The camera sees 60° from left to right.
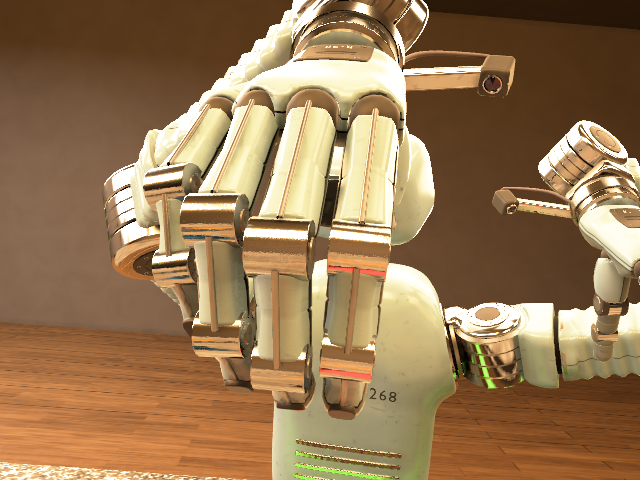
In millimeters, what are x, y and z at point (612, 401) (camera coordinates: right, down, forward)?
(2674, 1477, 5069)

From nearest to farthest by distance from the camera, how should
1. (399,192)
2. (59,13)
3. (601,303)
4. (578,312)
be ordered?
(399,192), (601,303), (578,312), (59,13)

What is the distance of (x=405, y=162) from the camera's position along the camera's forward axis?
0.787ft

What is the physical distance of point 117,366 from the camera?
493.4cm

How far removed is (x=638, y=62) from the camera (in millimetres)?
6524

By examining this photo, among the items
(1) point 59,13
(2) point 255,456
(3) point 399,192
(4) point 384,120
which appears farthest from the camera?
(1) point 59,13

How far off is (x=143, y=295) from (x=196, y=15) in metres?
3.31

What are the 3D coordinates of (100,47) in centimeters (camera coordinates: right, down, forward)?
(-253.9, -222.7, 641.4)

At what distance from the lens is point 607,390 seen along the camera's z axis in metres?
5.46

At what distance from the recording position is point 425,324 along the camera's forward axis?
29.32 inches

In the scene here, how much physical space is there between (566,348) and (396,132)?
60.4cm

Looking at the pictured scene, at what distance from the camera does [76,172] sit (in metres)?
6.43

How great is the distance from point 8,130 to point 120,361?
323.9cm

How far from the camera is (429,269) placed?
652.2 centimetres

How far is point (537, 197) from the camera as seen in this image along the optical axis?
6530 millimetres

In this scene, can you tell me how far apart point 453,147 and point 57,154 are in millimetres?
4610

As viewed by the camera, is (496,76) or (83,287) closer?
(496,76)

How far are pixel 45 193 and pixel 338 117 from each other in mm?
7015

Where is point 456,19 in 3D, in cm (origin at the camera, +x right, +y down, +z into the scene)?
(159.5, -257.7, 647.9)

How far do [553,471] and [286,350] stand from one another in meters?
3.76

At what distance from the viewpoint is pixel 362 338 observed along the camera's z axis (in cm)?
16.4

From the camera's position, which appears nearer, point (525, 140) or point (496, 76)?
point (496, 76)

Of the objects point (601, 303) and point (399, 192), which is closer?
point (399, 192)
